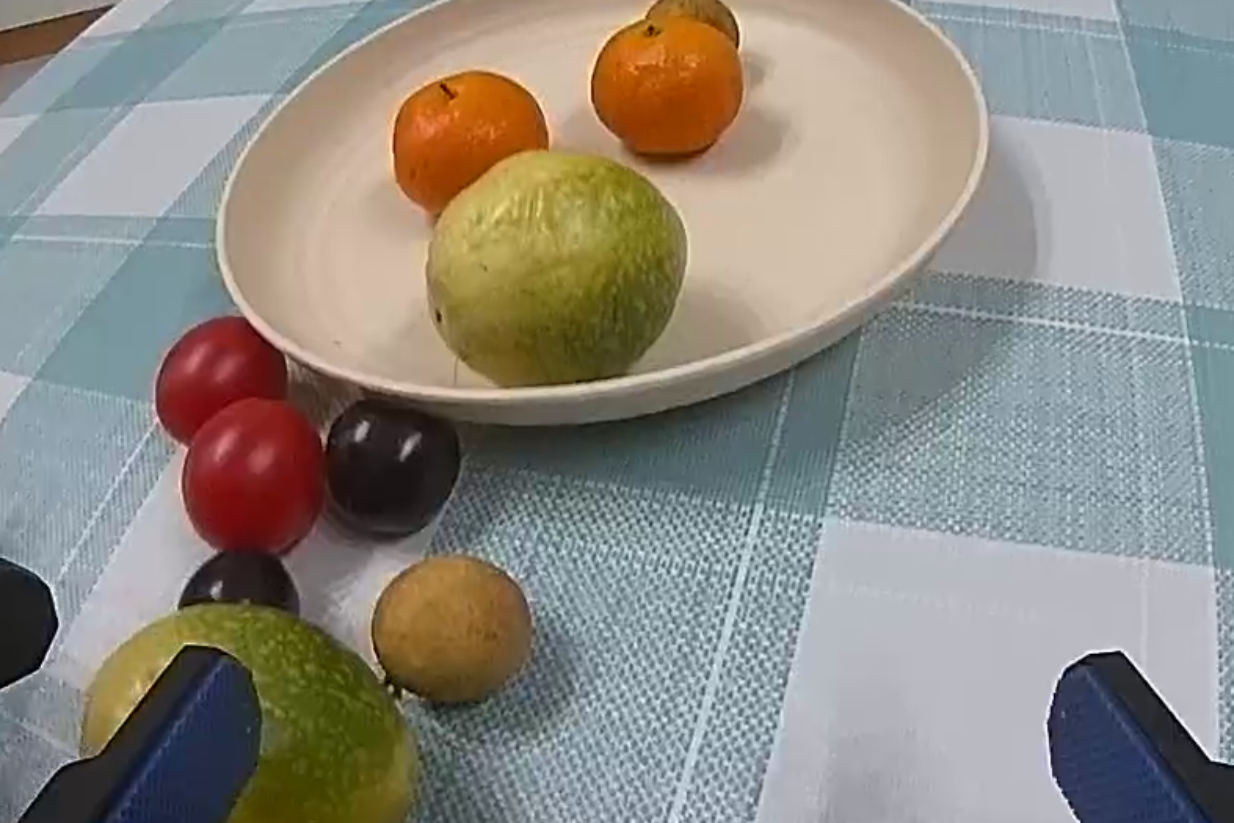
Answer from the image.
If the robot turned its wrist camera as little as possible so that the green-yellow speckled round fruit near 336,775 just slipped out of view, would it turn right or left?
Answer: right
If x were measured rightward from the left edge, which of the green-yellow speckled round fruit near 336,775 and the image centre would have the higher x, the object or the centre?
Answer: the centre
